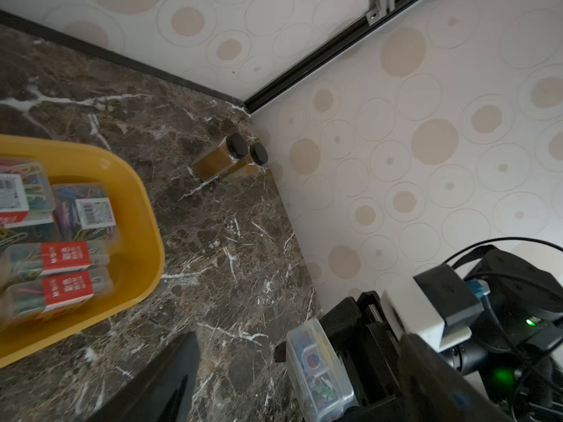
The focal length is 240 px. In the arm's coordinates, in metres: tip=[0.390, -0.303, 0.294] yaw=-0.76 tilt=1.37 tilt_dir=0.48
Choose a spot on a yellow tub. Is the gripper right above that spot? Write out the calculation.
Yellow tub: at (74, 161)
Spot straight below the gripper: (36, 393)
Gap right in the image ≈ -0.087 m (measured parallel to the ground, though from here the point appears right of the landing spot)
Gap up in the image ≈ 0.178 m
Image right, in the arm's axes = (cos(yaw), sin(yaw)) = (cos(-0.76), sin(-0.76)) = (0.725, -0.689)
Image up, in the arm's axes = (-sin(yaw), cos(yaw)) = (0.689, 0.725)
Move = gap right × image right + gap up × image up = -0.087 × (0.725, -0.689) + 0.178 × (0.689, 0.725) = (0.060, 0.189) m
Target = tip + move = (0.390, -0.303) + (0.060, 0.189) = (0.450, -0.114) m
Length of the move = √(0.060² + 0.189²) = 0.198 m
Lined up (within 0.02 m)? 0.198 ≥ 0.02, so no
